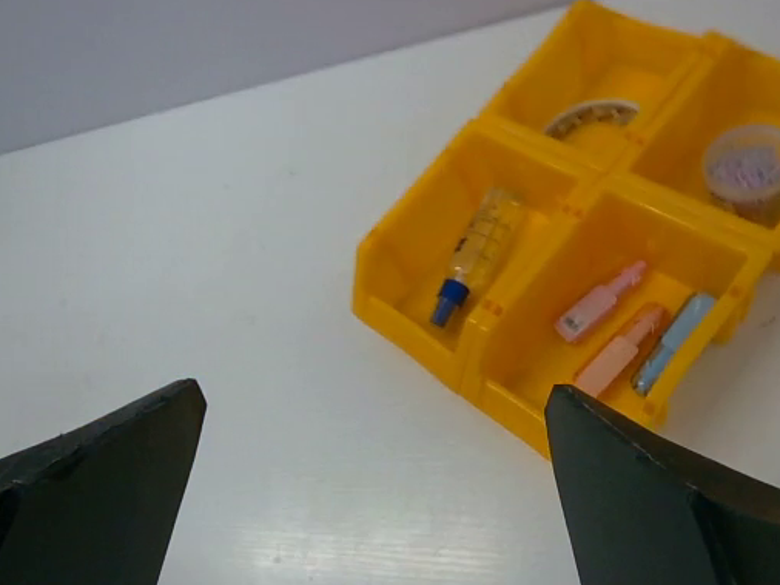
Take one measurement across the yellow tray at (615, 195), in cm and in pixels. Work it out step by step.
True span ≈ 31.8 cm
Edge pixels: (463, 394), (737, 43)
Span in pixels = √((737 − 463)² + (394 − 43)²) = 445 px
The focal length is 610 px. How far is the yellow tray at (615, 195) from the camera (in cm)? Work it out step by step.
Distance = focal length × true span / span in pixels = 610 × 31.8 / 445 = 43.6 cm
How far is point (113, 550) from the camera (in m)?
0.105
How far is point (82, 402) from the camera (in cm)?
59.8
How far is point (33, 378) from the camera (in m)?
0.637
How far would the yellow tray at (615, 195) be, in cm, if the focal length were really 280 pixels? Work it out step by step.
Distance = focal length × true span / span in pixels = 280 × 31.8 / 445 = 20.0 cm
